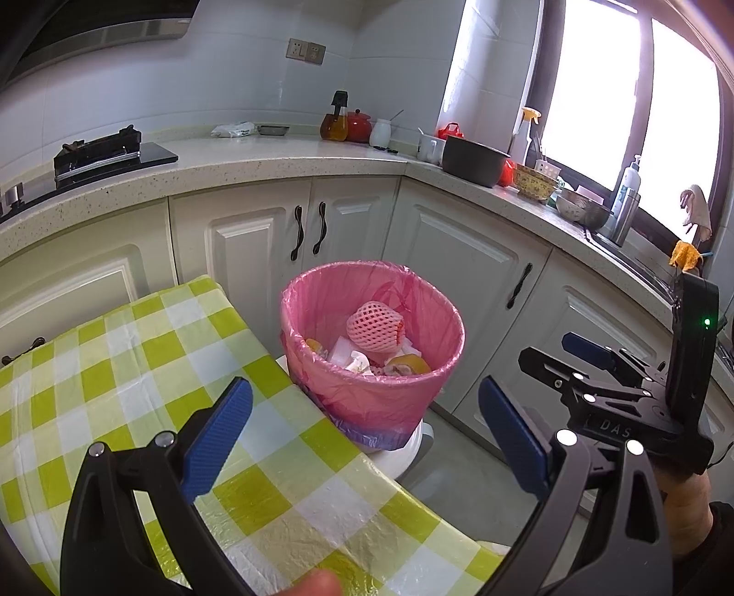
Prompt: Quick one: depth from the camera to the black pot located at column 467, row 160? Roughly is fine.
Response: 60 cm

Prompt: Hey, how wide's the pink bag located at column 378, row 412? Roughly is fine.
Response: 22 cm

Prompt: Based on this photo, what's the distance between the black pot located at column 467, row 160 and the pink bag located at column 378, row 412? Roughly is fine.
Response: 61 cm

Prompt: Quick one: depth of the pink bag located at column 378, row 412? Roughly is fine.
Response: 29 cm

